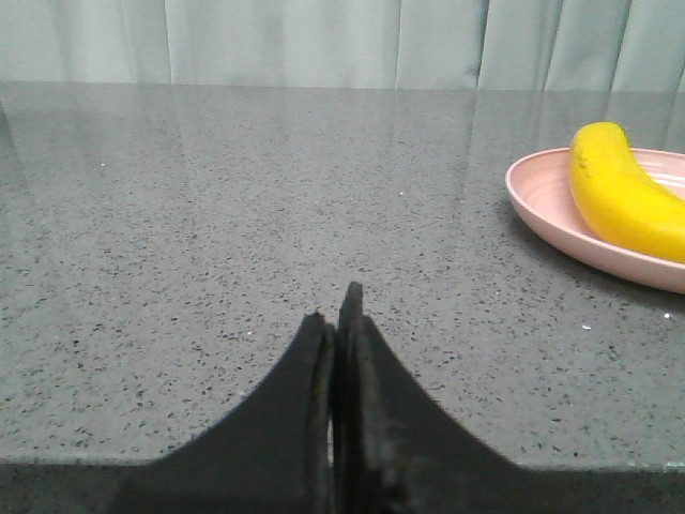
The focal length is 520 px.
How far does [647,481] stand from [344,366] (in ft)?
0.448

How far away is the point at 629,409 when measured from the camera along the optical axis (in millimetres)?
202

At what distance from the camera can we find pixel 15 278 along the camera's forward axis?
283 millimetres

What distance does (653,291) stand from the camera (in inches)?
10.87

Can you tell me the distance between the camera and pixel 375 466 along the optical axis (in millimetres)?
65

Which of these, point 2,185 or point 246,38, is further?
point 246,38

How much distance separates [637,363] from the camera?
225mm

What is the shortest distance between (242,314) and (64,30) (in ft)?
2.177

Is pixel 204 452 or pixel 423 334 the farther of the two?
pixel 423 334

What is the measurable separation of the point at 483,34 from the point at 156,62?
456 millimetres

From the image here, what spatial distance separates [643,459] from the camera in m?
0.181

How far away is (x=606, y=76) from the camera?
0.757 m

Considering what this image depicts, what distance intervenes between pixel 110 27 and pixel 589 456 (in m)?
0.767

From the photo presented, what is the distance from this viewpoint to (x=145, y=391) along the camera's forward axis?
209 millimetres

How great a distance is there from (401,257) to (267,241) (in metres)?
0.084

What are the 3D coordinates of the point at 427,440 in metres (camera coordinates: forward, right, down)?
(0.069, 0.011, 0.027)

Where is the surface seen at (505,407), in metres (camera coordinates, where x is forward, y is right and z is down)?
(0.202, 0.062, 0.067)

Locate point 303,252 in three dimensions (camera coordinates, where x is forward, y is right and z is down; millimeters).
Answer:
(312, -24, 11)

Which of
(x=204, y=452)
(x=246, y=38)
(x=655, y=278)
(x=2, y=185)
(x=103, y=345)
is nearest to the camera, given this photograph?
(x=204, y=452)

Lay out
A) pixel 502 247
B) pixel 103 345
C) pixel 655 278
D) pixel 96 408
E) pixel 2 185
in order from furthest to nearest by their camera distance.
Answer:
pixel 2 185
pixel 502 247
pixel 655 278
pixel 103 345
pixel 96 408

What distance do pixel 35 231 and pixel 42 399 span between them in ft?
0.543

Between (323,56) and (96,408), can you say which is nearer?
(96,408)

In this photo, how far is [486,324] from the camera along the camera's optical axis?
0.249m
